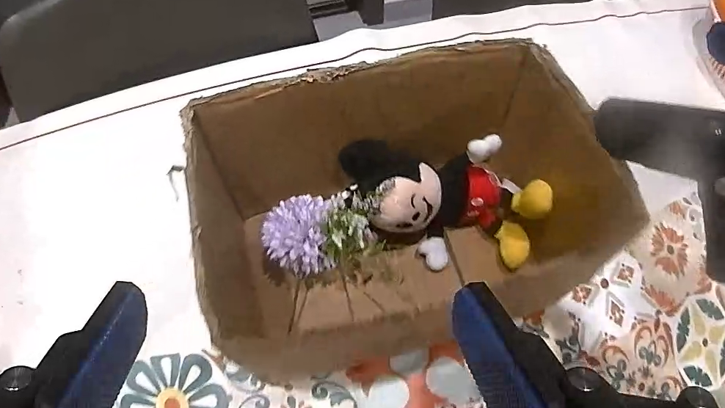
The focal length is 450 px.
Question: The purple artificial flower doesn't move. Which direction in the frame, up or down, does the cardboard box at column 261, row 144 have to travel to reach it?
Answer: down

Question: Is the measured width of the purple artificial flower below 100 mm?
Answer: yes

